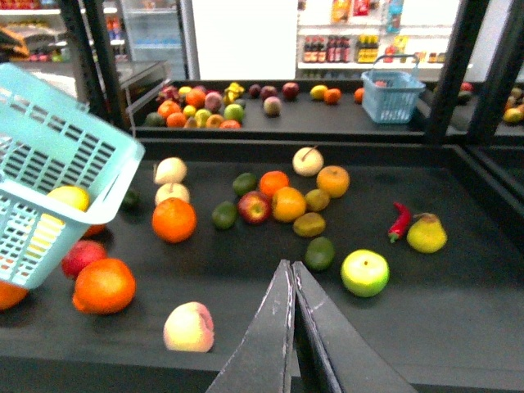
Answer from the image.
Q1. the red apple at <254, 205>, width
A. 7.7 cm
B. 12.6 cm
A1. A

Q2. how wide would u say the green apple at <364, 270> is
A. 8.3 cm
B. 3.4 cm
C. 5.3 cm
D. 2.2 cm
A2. A

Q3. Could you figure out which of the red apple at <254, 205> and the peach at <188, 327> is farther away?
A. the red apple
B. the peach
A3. A

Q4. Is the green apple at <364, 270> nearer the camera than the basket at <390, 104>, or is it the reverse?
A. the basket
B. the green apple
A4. B

